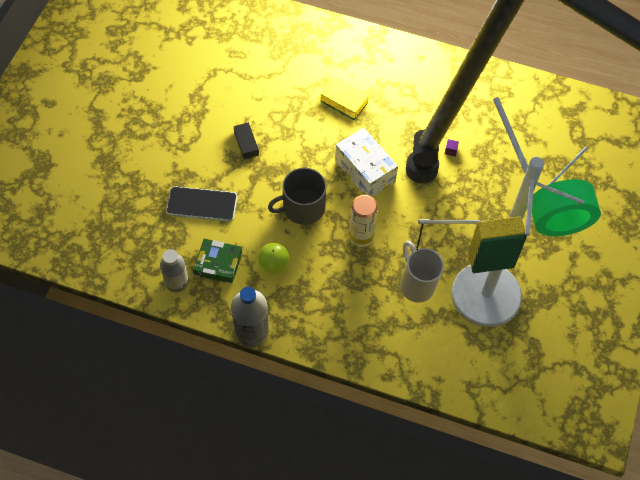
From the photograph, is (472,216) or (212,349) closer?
(472,216)

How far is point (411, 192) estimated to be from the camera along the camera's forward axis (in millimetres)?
2173

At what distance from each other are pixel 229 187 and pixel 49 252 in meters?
0.404

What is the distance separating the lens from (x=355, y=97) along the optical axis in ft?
7.400

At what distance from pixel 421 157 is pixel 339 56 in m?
0.394

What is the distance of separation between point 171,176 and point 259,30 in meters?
0.450

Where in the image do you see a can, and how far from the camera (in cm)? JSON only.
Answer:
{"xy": [363, 220], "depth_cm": 200.1}

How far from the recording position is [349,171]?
2.168 metres

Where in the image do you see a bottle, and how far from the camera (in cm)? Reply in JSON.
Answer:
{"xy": [174, 271], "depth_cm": 197.7}

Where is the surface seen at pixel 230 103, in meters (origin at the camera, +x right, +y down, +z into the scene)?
(-0.205, -0.312, 2.278)

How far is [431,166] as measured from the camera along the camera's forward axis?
2163 mm

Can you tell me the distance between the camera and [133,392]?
1.781m

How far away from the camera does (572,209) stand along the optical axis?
1.662 metres

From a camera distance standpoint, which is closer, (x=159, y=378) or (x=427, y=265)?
(x=159, y=378)

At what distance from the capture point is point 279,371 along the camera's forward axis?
2.845 m

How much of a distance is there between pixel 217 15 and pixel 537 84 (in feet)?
2.553

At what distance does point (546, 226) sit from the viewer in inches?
67.39

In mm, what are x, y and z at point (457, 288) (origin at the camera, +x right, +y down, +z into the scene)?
(283, 100, 2050)

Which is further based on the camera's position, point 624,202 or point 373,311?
point 624,202
